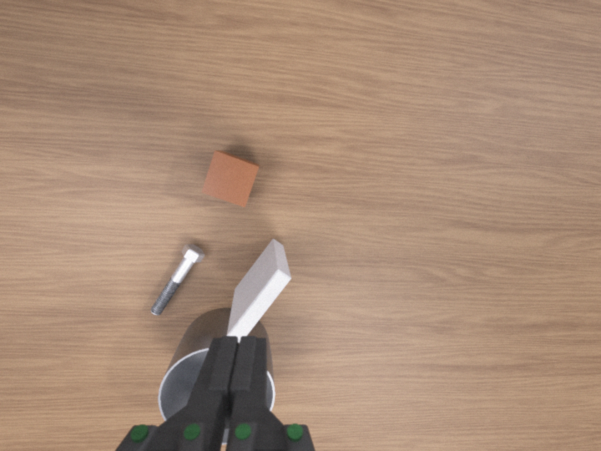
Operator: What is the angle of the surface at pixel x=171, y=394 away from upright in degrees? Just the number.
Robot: 1
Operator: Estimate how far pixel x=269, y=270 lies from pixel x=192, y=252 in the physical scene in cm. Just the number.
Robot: 6.0
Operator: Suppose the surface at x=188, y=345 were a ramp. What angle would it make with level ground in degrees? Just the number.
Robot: 89
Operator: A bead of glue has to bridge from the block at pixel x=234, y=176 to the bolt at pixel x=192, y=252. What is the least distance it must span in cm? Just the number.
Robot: 4.0
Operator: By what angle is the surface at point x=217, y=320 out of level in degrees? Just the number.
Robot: 87
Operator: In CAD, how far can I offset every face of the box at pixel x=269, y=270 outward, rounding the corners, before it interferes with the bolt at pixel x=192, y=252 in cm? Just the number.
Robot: 3.1
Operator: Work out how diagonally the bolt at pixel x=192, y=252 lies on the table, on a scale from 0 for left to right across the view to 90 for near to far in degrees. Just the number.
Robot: 56
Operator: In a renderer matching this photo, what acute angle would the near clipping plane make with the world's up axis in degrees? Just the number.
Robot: 75
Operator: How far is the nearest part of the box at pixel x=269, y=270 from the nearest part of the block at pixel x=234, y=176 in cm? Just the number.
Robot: 3.2
